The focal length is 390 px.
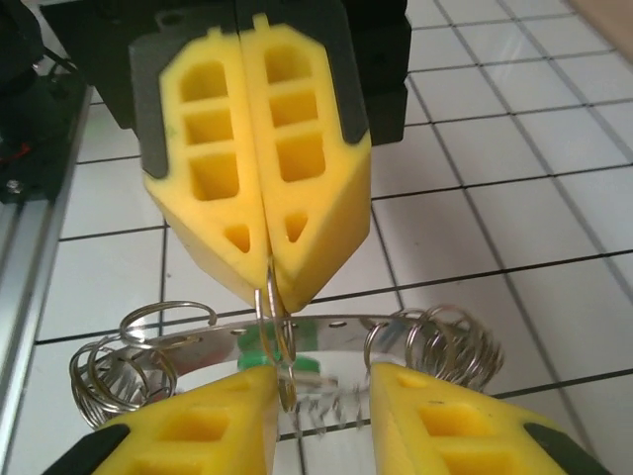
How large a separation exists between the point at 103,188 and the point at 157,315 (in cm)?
16.2

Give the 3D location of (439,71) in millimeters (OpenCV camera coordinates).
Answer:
(161, -222, 508)

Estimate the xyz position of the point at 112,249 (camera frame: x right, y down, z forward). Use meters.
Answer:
(-0.188, 0.008, 0.357)

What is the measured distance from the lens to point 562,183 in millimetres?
405

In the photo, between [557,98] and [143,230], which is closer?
[143,230]

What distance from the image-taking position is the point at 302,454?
26.9 cm

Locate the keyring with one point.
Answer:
(336, 332)

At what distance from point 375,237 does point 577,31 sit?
485mm

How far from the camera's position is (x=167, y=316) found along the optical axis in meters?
0.32

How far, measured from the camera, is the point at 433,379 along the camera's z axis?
79 mm

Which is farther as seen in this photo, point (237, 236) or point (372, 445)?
point (372, 445)

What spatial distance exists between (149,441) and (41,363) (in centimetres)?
31.3

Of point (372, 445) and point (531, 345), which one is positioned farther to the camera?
point (531, 345)

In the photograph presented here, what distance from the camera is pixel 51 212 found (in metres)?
0.38

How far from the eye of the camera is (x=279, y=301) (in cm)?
8.1

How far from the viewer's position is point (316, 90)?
87 millimetres

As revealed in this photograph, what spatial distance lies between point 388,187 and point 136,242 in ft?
0.82

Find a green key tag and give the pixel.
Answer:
(255, 359)

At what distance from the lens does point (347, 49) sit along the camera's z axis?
0.294ft
